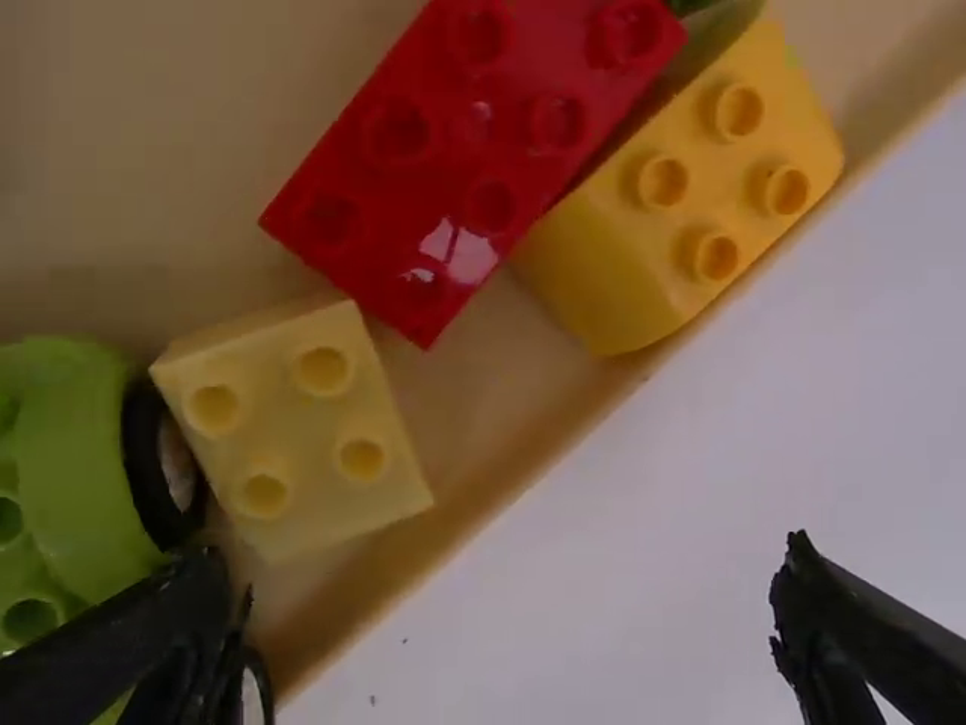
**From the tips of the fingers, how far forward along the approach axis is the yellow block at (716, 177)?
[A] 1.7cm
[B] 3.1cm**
B

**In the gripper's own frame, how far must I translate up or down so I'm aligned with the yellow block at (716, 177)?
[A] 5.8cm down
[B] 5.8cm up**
B

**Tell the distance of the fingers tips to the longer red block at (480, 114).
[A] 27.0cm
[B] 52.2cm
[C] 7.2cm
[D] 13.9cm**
C

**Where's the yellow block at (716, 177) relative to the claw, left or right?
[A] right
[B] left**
A

